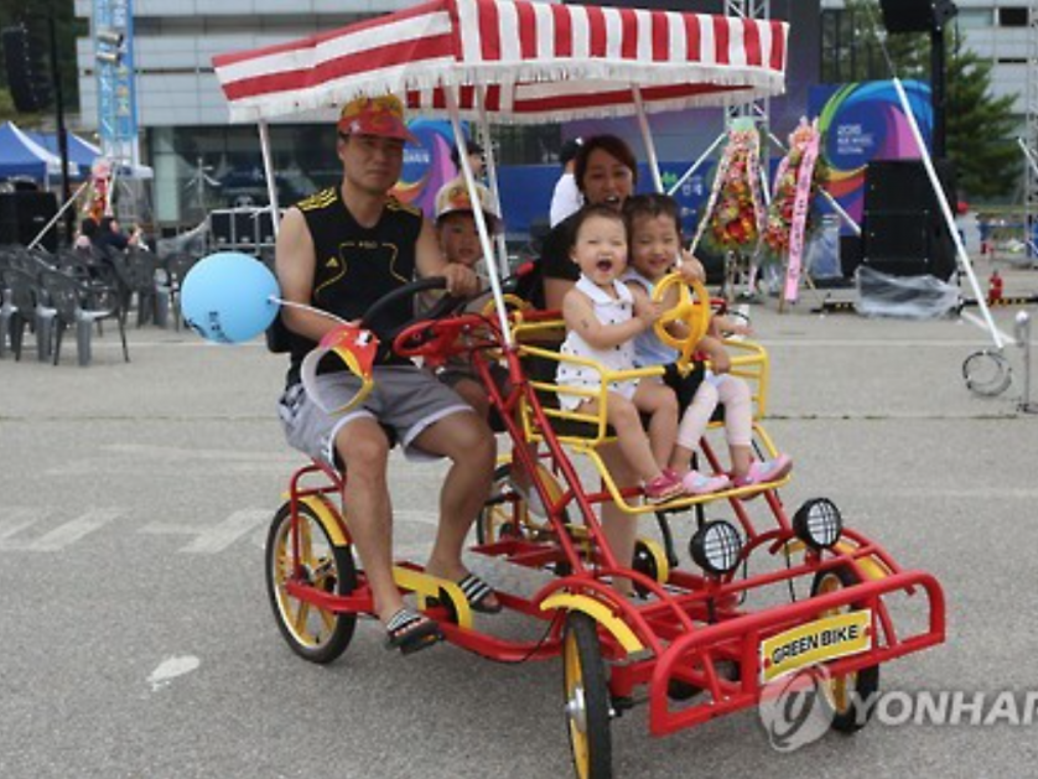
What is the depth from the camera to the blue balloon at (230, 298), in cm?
460.2
